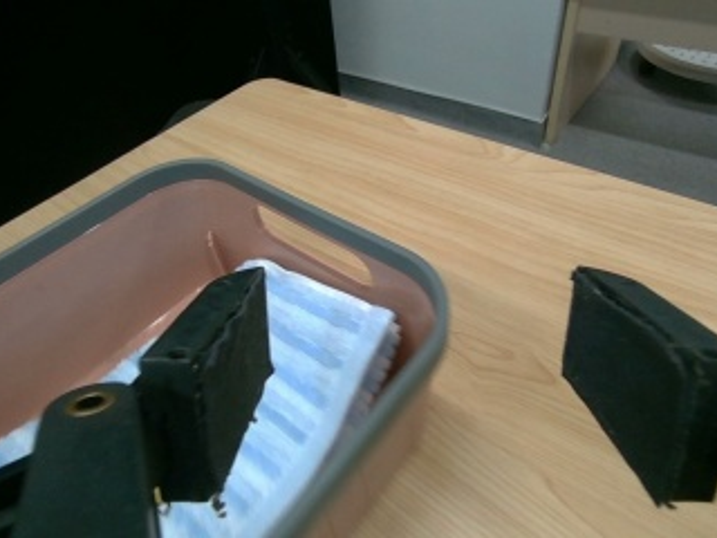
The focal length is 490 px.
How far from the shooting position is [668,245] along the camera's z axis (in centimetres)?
30.3

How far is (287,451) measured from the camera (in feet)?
0.69

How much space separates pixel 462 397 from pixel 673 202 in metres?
0.22

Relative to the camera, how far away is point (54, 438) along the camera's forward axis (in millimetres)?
60

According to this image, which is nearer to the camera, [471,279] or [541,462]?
[541,462]

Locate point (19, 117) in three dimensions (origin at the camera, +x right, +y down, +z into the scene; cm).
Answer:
(-81.0, -36.2, 119.0)

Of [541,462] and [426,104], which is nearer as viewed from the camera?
[541,462]

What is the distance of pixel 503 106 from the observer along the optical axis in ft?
4.56

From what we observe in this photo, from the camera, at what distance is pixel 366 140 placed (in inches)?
16.93

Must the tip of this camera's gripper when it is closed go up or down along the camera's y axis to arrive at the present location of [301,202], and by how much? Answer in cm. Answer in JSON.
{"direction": "up", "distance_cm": 3.8}

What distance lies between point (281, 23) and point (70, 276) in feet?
4.04

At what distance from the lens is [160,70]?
141.0cm

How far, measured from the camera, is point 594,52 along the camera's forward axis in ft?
4.57

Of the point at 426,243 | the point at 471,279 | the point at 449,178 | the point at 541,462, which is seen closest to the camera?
the point at 541,462

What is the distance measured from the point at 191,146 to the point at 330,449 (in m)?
0.34

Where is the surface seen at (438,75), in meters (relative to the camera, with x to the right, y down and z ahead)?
(0.238, -0.577, 1.437)

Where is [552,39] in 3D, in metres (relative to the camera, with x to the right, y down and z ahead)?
(0.485, -0.574, 1.191)

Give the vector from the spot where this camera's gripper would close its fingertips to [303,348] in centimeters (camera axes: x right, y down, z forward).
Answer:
(-4.0, 3.2, 12.5)

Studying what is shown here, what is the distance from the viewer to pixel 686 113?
140.1cm

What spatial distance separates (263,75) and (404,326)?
1.36 meters

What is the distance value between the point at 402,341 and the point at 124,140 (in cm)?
144.7

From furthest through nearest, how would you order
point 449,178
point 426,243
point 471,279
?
point 449,178 → point 426,243 → point 471,279

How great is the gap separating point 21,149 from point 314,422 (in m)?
1.35

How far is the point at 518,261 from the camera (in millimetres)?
310

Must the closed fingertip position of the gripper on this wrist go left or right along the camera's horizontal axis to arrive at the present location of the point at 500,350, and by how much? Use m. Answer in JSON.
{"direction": "right", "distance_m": 0.065}

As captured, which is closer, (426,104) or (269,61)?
(269,61)

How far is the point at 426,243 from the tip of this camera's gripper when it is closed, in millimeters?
223
